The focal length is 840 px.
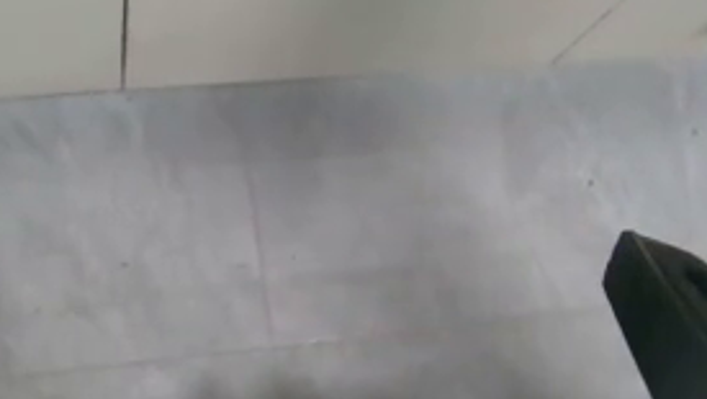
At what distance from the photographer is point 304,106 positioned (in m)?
0.903

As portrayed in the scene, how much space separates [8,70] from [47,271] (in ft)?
0.710

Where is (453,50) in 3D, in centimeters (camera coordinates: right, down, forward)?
(8.9, -13.6, 80.4)

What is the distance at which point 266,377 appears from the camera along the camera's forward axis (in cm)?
82.0

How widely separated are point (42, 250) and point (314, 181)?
0.291m

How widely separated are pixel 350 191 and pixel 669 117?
15.78 inches

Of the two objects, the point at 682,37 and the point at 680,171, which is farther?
the point at 680,171

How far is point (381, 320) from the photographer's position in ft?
2.859

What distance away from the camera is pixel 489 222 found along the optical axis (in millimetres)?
935

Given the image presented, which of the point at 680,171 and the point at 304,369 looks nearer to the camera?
the point at 304,369

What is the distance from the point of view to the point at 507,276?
925 mm

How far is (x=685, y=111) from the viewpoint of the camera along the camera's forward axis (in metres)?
1.039

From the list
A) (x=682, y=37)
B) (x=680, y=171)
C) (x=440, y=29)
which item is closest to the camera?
(x=440, y=29)

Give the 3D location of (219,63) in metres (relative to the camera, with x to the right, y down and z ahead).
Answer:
(-0.118, -0.118, 0.730)

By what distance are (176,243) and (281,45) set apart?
23.4 centimetres

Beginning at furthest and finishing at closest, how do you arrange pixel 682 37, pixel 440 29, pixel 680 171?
pixel 680 171, pixel 682 37, pixel 440 29

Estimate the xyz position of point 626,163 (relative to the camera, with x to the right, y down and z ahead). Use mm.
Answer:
(306, -38, 1000)

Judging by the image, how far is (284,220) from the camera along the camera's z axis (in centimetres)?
86.7

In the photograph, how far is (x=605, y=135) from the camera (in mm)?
1001

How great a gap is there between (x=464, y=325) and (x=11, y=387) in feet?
1.543

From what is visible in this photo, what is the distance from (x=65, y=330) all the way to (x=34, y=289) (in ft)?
0.166

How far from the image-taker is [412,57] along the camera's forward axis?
80.3 centimetres
